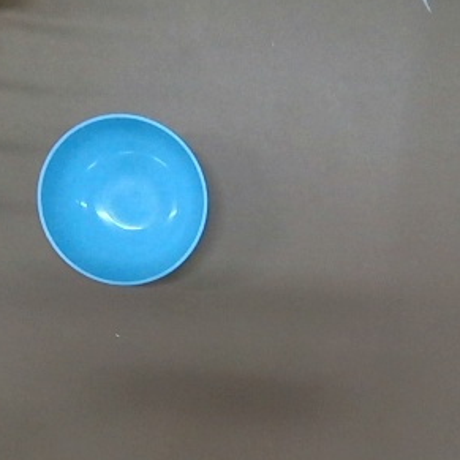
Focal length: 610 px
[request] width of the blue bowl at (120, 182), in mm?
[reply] Side to side, the width of the blue bowl at (120, 182) is about 134mm.
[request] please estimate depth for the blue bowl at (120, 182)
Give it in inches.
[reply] In camera coordinates, the blue bowl at (120, 182) has a depth of 20.4in.
